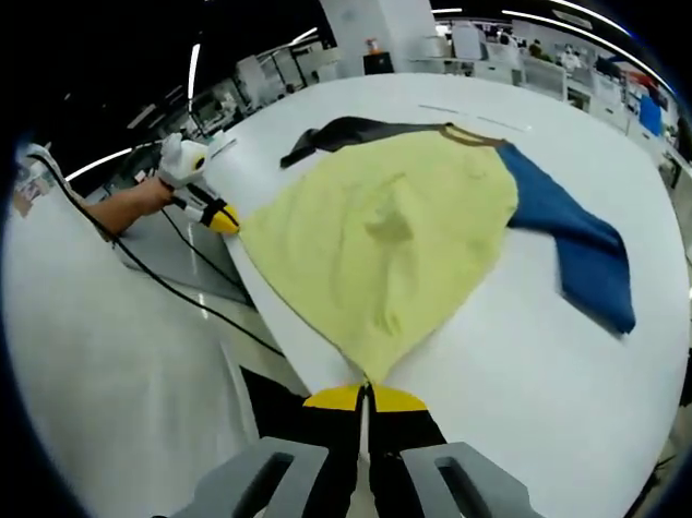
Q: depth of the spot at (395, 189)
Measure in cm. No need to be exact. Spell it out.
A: twenty-eight centimetres
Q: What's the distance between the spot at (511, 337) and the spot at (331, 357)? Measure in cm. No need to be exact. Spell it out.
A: fifteen centimetres
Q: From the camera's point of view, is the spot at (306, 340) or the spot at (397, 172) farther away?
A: the spot at (397, 172)
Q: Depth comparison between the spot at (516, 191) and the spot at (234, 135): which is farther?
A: the spot at (234, 135)
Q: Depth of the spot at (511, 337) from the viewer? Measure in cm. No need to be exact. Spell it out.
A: fourteen centimetres
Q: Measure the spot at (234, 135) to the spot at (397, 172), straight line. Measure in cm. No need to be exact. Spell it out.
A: one hundred twenty-three centimetres
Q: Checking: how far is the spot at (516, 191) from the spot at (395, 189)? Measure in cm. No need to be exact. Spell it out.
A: sixteen centimetres
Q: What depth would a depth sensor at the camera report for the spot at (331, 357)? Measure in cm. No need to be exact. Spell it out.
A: eighteen centimetres
